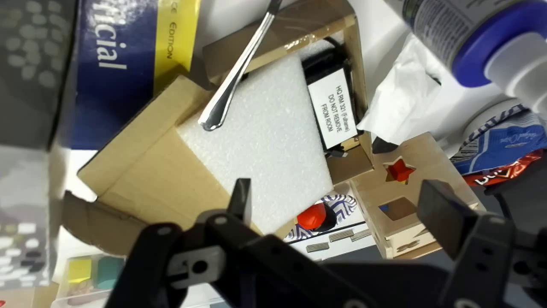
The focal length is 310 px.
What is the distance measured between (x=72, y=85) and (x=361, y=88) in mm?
238

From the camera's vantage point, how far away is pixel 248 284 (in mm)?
96

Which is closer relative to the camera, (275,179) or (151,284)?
(151,284)

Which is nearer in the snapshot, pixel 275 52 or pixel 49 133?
pixel 49 133

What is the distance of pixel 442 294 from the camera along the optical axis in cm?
7.3

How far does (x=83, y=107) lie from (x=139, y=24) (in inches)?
3.16

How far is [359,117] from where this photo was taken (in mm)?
349

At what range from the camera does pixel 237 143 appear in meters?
0.271

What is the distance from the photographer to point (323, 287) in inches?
2.93

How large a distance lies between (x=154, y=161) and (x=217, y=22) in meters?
0.119

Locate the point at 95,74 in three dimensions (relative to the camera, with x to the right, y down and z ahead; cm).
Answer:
(-12.0, -5.4, 21.0)

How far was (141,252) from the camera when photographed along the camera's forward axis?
0.096 m

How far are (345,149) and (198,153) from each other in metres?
0.213

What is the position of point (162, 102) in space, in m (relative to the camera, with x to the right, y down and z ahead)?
(-0.077, -0.036, 0.211)

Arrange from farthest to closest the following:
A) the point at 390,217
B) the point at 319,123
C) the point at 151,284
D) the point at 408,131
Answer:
the point at 390,217 > the point at 408,131 > the point at 319,123 > the point at 151,284

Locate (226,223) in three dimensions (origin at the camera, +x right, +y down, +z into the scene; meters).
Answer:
(-0.018, 0.025, 0.112)

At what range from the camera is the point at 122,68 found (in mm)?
212

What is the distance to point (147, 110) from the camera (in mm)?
204

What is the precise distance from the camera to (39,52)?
105 mm

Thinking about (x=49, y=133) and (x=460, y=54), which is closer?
(x=49, y=133)

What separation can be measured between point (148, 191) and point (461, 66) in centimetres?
23.1

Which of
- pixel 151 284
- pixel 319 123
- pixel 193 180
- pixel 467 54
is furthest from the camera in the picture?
pixel 319 123

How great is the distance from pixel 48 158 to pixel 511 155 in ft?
1.551
